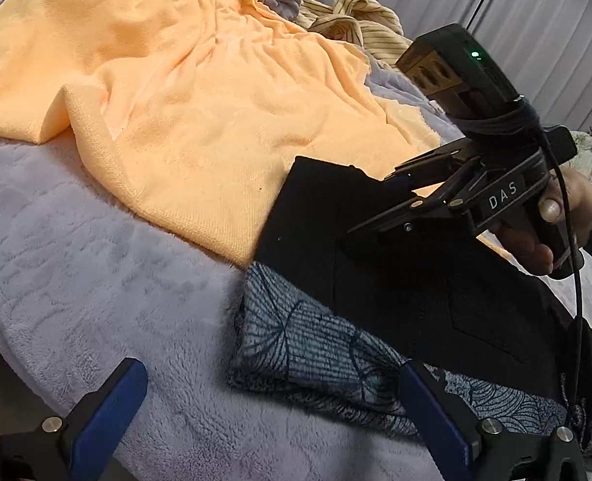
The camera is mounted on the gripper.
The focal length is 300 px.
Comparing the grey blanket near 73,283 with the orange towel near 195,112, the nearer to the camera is the grey blanket.
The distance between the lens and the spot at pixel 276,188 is 192 mm.
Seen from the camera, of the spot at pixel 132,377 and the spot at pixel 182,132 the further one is the spot at pixel 182,132.
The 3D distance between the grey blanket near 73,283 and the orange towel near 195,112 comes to 167 mm.
